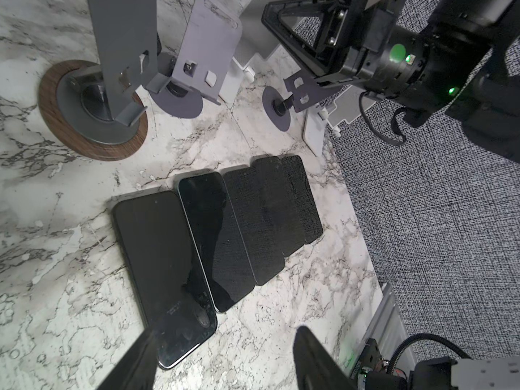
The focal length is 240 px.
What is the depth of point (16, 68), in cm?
19.8
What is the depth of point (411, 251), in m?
0.595
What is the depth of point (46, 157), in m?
0.197
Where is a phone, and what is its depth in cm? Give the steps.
Location: (164, 267)
Opposite edges: (134, 288), (201, 266)
Span in the image = √((201 − 134)² + (288 − 266)²) = 71 px
Real span ≈ 7.2 cm
Distance = focal length × real span ÷ span in the image = 240 × 7.2 ÷ 71 = 24.3 cm
